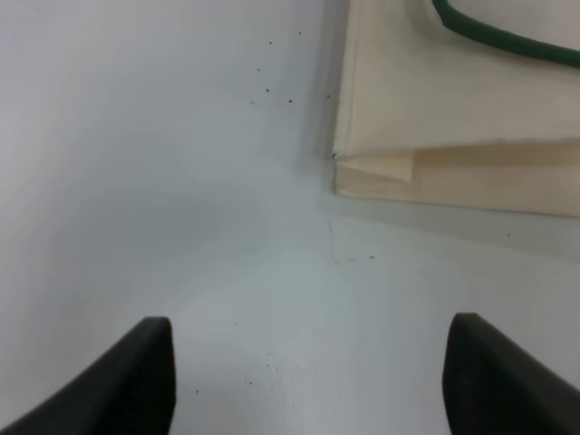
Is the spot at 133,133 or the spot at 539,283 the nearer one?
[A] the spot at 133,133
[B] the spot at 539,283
[B] the spot at 539,283
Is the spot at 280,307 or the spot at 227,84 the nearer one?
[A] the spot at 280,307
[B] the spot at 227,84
[A] the spot at 280,307
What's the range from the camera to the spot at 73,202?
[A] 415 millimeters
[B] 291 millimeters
[A] 415 millimeters
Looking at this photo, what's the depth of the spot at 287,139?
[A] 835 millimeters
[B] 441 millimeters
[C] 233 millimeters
[B] 441 millimeters
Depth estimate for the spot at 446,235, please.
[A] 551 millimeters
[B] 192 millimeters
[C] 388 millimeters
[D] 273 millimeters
[C] 388 millimeters
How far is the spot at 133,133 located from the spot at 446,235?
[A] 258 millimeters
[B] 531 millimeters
[A] 258 millimeters
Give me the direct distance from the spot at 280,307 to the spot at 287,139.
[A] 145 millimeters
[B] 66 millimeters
[A] 145 millimeters
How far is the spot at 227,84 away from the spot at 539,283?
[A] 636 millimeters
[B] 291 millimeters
[B] 291 millimeters
